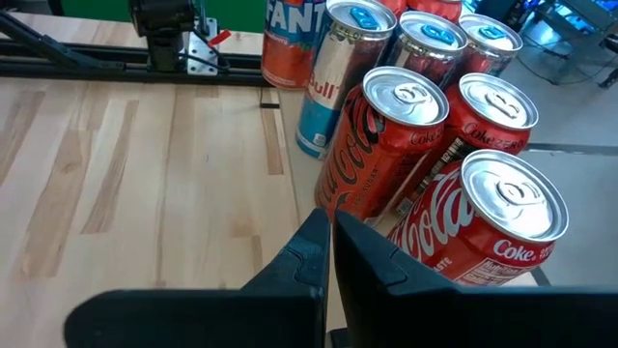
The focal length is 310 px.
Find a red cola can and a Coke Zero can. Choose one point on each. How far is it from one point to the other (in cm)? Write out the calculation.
Red cola can: pixel (389, 130), depth ~ 17.5 cm
Coke Zero can: pixel (492, 120), depth ~ 18.9 cm
Difference across the image ~ 6.7 cm
Depth difference = 18.9 - 17.5 = 1.4 cm
Distance = sqrt(difference across the image**2 + depth difference**2) = sqrt(6.7**2 + 1.4**2) = 6.8 cm
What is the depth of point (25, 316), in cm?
30.4
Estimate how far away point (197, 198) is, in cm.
41.8
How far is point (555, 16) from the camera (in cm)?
286.8
